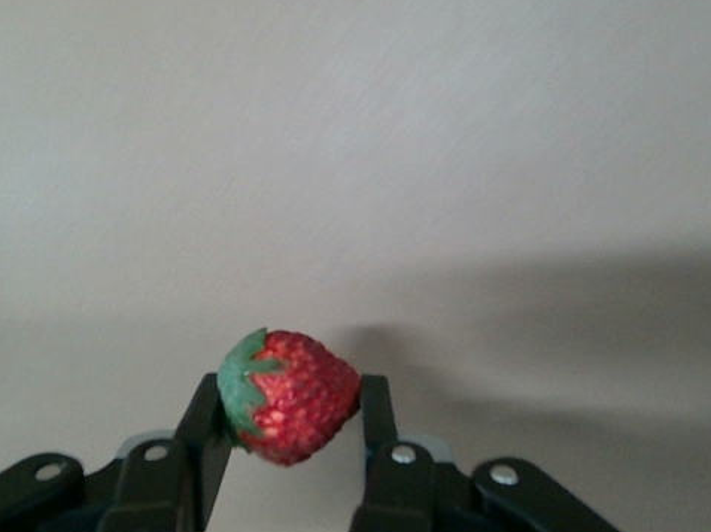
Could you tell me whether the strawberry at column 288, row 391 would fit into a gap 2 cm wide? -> no
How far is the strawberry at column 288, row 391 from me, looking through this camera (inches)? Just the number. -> 5.3
